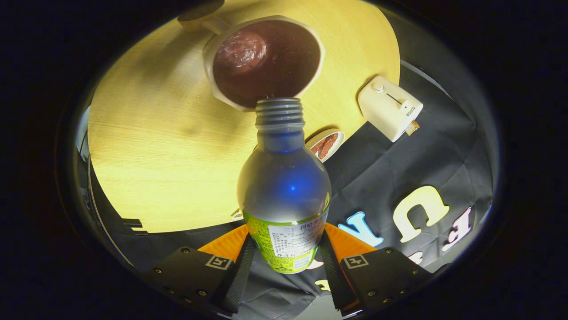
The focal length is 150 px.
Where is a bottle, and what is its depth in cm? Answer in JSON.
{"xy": [282, 186], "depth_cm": 7.6}
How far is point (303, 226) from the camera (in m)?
0.08
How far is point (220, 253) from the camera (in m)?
0.08
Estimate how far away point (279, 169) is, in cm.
7.8
